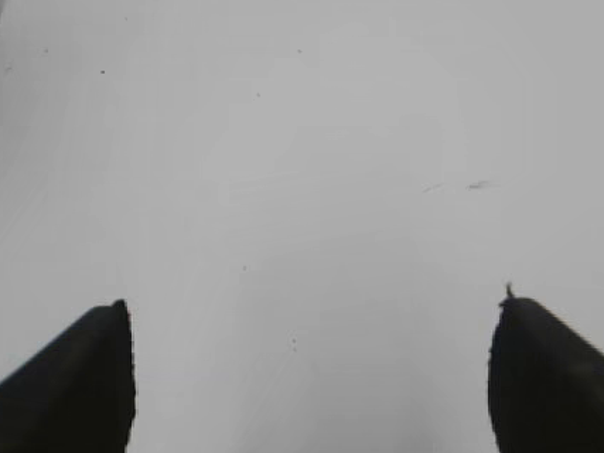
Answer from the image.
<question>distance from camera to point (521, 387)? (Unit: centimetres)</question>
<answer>10.6 centimetres</answer>
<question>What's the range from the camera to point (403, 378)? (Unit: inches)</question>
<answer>13.6 inches</answer>
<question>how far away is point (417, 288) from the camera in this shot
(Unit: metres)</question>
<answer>0.371 metres</answer>
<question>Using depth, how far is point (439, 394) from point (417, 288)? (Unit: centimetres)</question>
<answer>5.8 centimetres</answer>
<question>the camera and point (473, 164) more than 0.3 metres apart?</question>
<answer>yep</answer>
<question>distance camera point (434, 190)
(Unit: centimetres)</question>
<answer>40.3 centimetres</answer>
